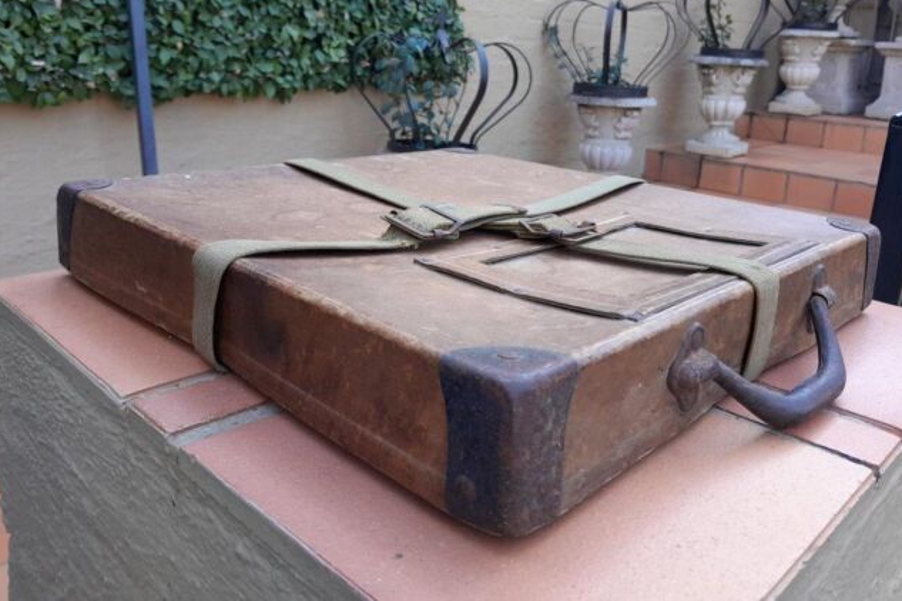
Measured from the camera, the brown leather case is 794 millimetres away.
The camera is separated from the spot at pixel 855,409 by 895 millimetres.
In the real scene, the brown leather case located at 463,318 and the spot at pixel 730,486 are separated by 215 millimetres, point to point.
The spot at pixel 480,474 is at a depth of 709 millimetres.
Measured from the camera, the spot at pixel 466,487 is 717 millimetres away.
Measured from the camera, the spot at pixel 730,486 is 790 millimetres away.
